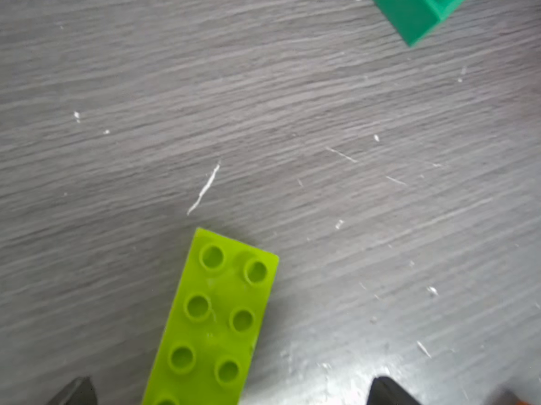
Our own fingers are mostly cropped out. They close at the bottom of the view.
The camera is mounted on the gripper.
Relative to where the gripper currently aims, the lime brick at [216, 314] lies 3 millimetres to the left and 17 millimetres up.
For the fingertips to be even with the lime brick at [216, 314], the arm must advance 15 millimetres.
